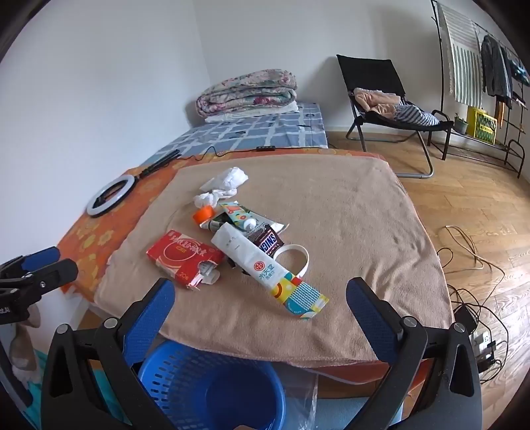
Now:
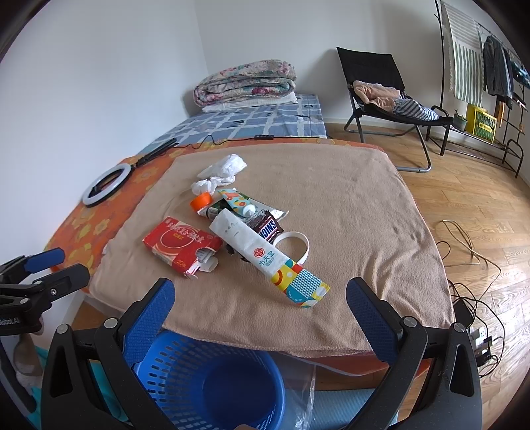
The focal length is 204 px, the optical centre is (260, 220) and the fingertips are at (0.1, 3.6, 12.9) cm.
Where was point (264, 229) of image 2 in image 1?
[265, 243]
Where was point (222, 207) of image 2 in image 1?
[223, 221]
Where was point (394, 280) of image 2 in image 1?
[393, 291]
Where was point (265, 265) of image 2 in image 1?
[265, 278]
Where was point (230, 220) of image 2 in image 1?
[231, 234]
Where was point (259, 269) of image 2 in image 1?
[259, 282]
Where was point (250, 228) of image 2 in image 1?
[251, 241]
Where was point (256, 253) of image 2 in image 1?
[257, 267]
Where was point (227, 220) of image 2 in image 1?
[228, 234]
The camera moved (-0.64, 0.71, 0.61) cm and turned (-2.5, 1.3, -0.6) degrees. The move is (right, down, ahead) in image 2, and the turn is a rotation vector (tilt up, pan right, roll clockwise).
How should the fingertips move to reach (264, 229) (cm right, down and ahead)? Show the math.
Same point in image 1: (265, 243)
Lens distortion: small
With the camera's turn undone = (265, 243) rotated by (2.5, -1.3, 0.6) degrees = (260, 234)
Disparity in y = 234 − 229 = 5 px, too small to triangulate
Depth ≈ 29.4 cm
Right of the camera = (x − centre x) × depth ÷ focal length = (264 − 260) × 29.4 ÷ 204 = 0.6 cm
Down from the camera = (y − centre y) × depth ÷ focal length = (229 − 220) × 29.4 ÷ 204 = 1.3 cm
Offset = (right, down, depth) − fingertips = (0.6, 1.3, 29.4) − (0.1, 3.6, 12.9) = (0.5, -2.3, 16.5) cm
Between the fingers? no
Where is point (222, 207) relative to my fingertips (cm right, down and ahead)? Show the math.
Same point in image 1: (223, 221)
Lens distortion: small
With the camera's turn undone = (223, 221) rotated by (2.5, -1.3, 0.6) degrees = (218, 212)
Disparity in y = 212 − 207 = 5 px, too small to triangulate
Depth ≈ 35.2 cm
Right of the camera = (x − centre x) × depth ÷ focal length = (222 − 260) × 35.2 ÷ 204 = -6.6 cm
Down from the camera = (y − centre y) × depth ÷ focal length = (207 − 220) × 35.2 ÷ 204 = -2.2 cm
Offset = (right, down, depth) − fingertips = (-6.6, -2.2, 35.2) − (0.1, 3.6, 12.9) = (-6.7, -5.8, 22.3) cm
Between the fingers? no
